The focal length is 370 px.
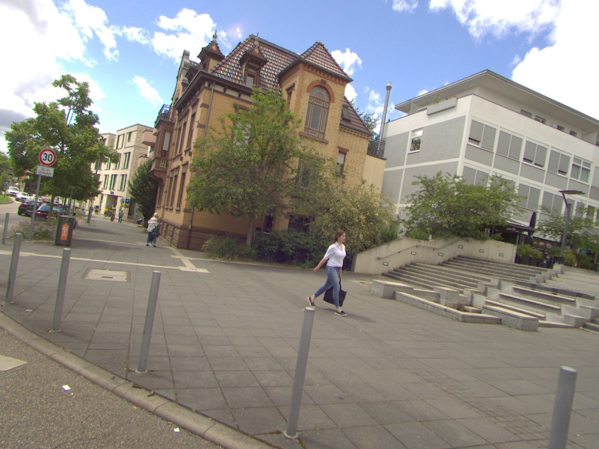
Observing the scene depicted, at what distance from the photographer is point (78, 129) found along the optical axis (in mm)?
15341

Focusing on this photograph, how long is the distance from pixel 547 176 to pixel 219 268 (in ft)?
97.2

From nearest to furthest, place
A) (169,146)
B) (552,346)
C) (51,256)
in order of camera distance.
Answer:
(552,346), (51,256), (169,146)

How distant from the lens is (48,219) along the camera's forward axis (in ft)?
50.1

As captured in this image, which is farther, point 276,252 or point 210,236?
point 210,236

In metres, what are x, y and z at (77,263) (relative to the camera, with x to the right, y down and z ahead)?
(-5.88, 1.00, 9.63)

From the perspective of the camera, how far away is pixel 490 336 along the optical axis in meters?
7.62

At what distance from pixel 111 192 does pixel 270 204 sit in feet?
180

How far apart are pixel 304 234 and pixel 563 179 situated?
1023 inches

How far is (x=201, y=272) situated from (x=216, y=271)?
0.93 meters

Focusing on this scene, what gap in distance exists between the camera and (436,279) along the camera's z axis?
16.3m

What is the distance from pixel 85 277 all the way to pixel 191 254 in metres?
9.87

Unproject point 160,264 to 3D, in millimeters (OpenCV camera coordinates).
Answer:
(-4516, 1265, 11886)

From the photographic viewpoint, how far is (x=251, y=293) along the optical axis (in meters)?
8.87

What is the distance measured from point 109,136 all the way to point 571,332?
74597 millimetres

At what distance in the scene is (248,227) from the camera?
21390 mm

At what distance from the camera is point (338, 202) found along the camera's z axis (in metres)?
19.7

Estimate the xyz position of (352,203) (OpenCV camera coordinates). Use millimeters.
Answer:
(2676, -1011, 18948)

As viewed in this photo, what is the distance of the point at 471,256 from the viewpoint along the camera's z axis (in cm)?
2096

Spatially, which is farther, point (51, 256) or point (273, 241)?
point (273, 241)

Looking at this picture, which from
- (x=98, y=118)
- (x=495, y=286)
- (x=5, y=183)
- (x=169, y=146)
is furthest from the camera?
(x=5, y=183)

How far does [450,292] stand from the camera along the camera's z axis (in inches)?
505
